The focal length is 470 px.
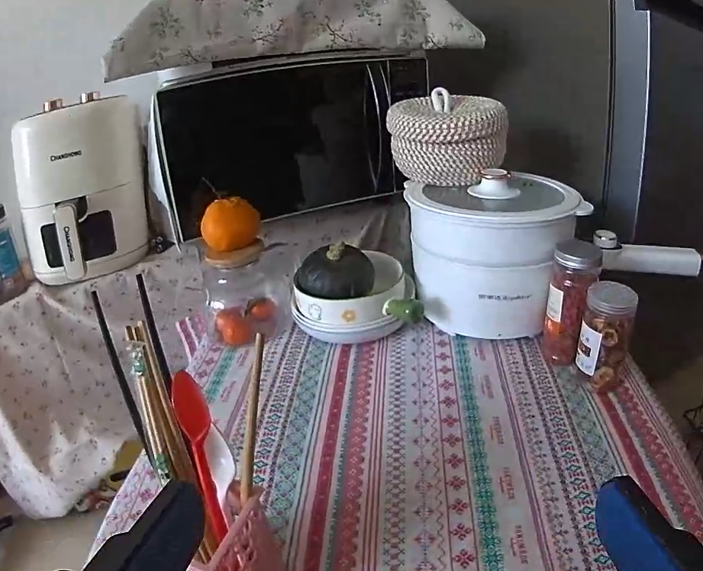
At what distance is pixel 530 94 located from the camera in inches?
30.18

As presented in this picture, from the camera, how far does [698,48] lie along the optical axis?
1.828 feet

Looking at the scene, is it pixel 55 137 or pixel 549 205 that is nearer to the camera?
pixel 549 205

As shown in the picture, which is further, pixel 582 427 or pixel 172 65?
pixel 172 65

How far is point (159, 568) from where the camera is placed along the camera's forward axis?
8.1cm

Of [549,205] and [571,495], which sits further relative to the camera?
[549,205]

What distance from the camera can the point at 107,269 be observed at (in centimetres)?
71.1

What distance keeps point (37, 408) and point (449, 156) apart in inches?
30.59

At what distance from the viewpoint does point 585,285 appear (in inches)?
18.98

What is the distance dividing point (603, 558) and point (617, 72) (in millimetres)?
656

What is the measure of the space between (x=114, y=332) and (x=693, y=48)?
3.542 ft

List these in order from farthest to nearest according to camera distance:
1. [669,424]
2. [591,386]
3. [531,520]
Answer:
[591,386], [669,424], [531,520]

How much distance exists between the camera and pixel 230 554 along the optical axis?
0.256 metres

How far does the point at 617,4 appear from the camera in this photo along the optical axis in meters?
0.536

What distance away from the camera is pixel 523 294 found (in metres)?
0.541

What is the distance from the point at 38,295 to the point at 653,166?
3.293 feet

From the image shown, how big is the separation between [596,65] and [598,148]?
0.461 ft

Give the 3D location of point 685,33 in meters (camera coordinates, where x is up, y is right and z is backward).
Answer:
(0.432, 0.510, -0.534)

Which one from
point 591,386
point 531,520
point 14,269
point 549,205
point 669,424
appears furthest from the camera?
point 14,269

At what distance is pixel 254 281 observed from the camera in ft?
2.088

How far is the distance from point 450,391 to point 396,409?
6.7 cm

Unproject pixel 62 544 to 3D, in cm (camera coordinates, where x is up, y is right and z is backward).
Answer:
(-46.0, -57.1, -67.0)

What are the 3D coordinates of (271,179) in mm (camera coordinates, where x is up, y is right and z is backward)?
(169, -128, -728)
